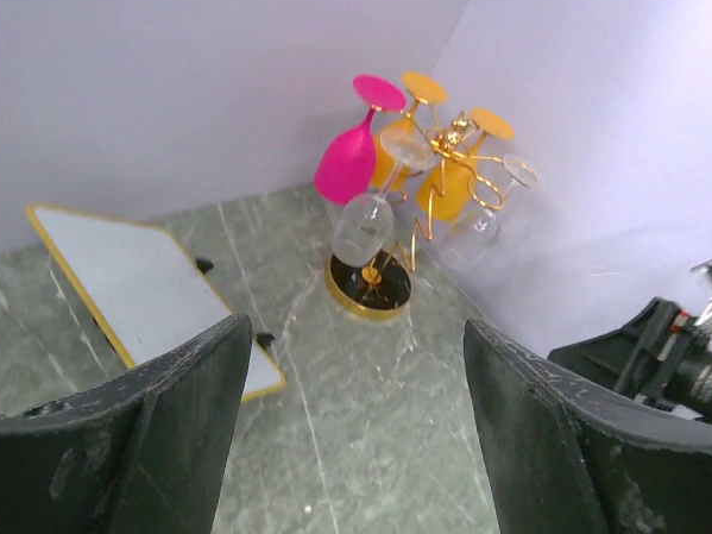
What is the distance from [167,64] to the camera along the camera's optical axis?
55.1 centimetres

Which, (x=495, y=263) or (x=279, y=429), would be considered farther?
(x=495, y=263)

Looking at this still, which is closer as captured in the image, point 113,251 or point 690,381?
point 690,381

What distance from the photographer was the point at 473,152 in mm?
715

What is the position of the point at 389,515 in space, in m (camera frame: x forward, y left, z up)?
(0.562, -0.041, -0.303)

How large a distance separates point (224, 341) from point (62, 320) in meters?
0.549

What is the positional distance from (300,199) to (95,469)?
2.738 ft

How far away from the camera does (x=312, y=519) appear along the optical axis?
0.526m

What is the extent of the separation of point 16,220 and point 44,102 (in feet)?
0.563

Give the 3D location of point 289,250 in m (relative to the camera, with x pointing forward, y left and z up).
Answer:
(0.789, 0.112, 0.028)

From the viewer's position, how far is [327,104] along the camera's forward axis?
78.2 centimetres

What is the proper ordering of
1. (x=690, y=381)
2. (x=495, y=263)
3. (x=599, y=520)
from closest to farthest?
(x=599, y=520) < (x=690, y=381) < (x=495, y=263)

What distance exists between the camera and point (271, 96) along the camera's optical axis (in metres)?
0.694

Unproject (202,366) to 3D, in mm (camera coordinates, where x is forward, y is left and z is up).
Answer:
(111, 37, -24)

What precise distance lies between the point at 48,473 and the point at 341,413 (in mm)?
594

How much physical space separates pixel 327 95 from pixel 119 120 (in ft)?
1.082

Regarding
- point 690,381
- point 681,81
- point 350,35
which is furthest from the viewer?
point 350,35

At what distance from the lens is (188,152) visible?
2.217ft

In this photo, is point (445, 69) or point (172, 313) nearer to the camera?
point (172, 313)

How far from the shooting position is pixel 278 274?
747 millimetres

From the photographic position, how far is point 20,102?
0.481 metres

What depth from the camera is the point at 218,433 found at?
12.4 centimetres

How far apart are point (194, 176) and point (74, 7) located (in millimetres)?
295
